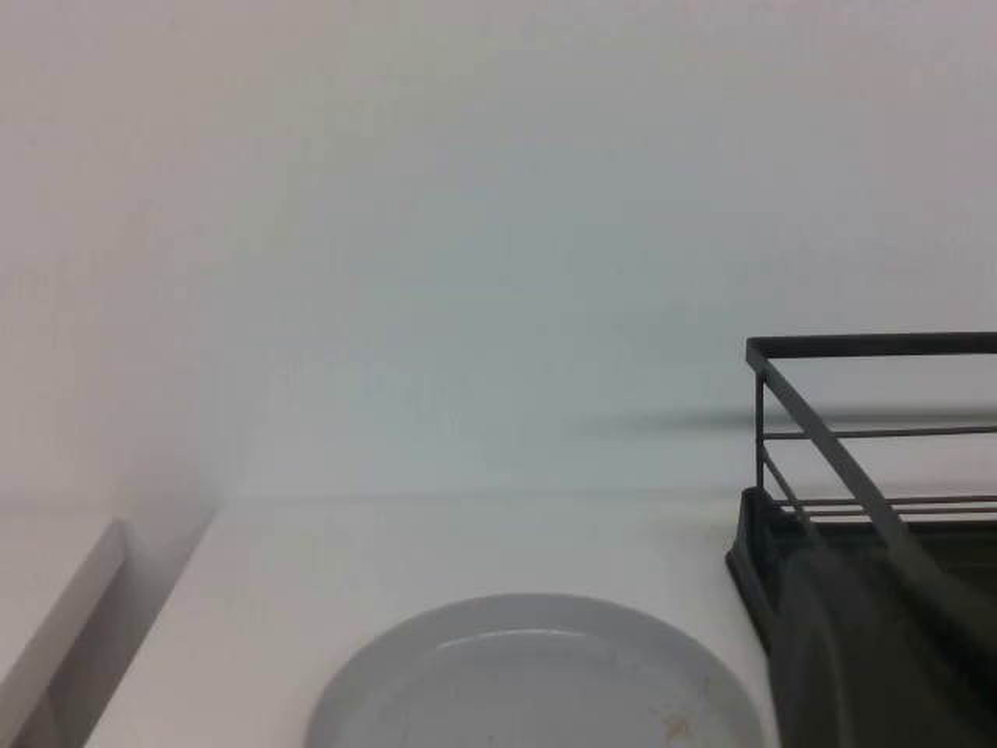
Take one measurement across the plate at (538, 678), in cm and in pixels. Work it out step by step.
Actual span ~ 18.2 cm
Edge pixels: (340, 670), (729, 670)
Span in the image = 729 - 340 = 389 px
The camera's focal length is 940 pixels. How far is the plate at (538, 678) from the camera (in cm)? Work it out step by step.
Distance from the camera = focal length * actual span / span in the image = 940 * 18.2 / 389 = 44.0 cm
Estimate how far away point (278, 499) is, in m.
0.621
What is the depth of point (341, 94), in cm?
52.5
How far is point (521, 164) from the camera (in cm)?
53.7
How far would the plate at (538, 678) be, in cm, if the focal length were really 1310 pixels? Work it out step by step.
Distance from the camera = focal length * actual span / span in the image = 1310 * 18.2 / 389 = 61.3 cm
